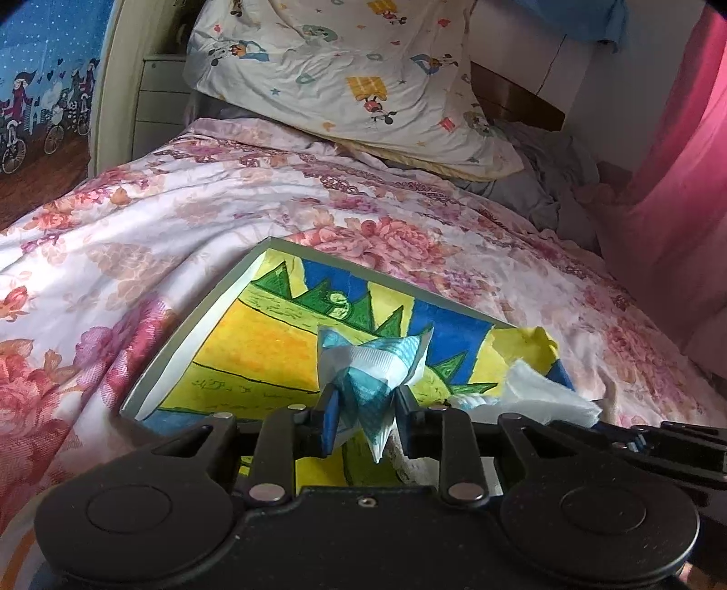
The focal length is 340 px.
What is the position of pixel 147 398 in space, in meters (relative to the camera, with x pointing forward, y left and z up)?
(0.166, 0.131, -0.050)

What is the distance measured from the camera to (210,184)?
0.457 metres

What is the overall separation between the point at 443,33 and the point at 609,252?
93.7 cm

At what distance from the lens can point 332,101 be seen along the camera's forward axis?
0.750 meters

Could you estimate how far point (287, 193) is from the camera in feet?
1.748

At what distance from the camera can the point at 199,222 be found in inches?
14.73

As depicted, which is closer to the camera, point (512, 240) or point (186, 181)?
point (186, 181)

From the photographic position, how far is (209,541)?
0.142ft

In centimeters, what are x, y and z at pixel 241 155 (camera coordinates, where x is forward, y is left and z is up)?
(62.3, 26.6, 33.2)

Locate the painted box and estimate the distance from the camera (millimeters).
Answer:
[255, 345], 261 millimeters

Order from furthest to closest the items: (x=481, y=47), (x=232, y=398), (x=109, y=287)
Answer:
1. (x=481, y=47)
2. (x=109, y=287)
3. (x=232, y=398)

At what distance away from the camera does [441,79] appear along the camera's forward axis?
84.0 centimetres

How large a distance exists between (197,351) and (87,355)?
92 mm

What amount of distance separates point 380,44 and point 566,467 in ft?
3.917

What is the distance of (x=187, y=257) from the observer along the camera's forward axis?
29.8cm

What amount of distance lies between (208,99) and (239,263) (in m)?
0.730

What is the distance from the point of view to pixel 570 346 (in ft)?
1.436

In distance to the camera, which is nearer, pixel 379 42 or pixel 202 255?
pixel 202 255
